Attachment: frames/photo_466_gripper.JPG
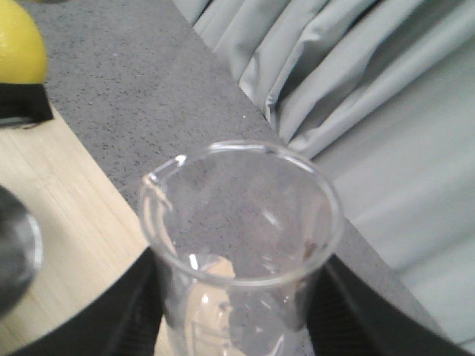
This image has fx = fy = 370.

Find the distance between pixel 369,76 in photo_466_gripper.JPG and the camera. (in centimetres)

Roughly 49.0 centimetres

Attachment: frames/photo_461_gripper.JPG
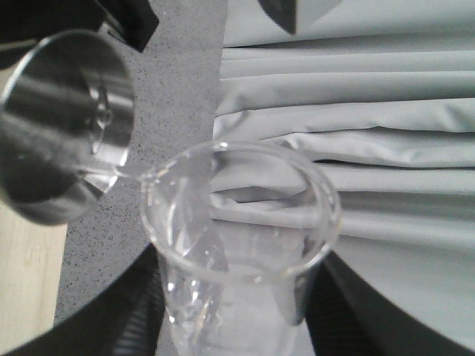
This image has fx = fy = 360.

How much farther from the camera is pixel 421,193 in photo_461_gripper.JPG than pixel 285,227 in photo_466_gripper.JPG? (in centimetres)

37.5 centimetres

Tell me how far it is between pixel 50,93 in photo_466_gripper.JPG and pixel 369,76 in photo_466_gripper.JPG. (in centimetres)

Roughly 37.9 centimetres

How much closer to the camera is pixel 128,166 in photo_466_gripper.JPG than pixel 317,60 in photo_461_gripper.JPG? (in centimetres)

20.6 centimetres

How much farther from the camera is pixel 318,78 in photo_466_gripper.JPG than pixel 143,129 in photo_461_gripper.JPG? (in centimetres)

10.2 centimetres

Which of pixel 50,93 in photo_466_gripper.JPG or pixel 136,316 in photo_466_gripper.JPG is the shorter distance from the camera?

Pixel 136,316 in photo_466_gripper.JPG

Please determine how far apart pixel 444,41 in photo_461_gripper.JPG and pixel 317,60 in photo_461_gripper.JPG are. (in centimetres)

Roughly 18.6 centimetres

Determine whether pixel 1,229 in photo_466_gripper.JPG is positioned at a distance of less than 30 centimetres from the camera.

Yes

